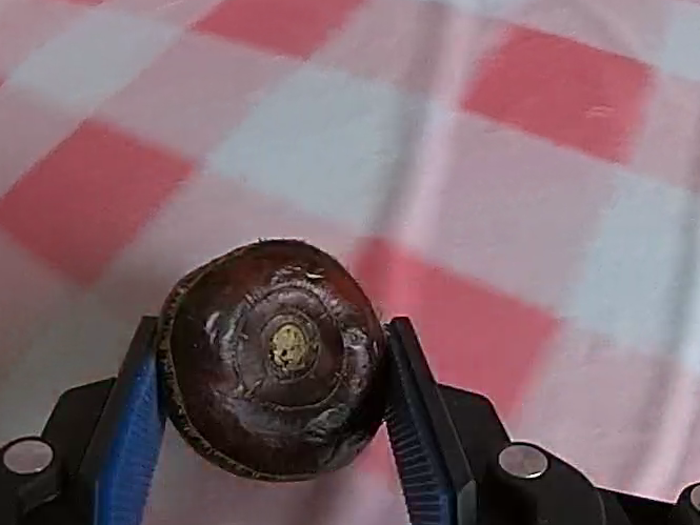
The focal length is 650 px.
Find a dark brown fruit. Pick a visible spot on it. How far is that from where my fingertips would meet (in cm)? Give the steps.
Where the fingertips would meet: pixel (280, 355), depth ≈ 12.9 cm
Dark brown fruit: pixel (266, 336), depth ≈ 10.6 cm
Forward = object depth − fingertip depth = 10.6 − 12.9 = -2.3 cm
Right of the fingertips ≈ -0.2 cm
Down from the fingertips ≈ -1.0 cm
Total distance = √(forward² + right² + down²) = √((-2.3)² + (-0.2)² + (-1.0)²) = 2.5 cm
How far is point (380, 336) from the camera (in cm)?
11.0
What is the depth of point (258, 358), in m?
0.104
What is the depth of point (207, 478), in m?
0.132
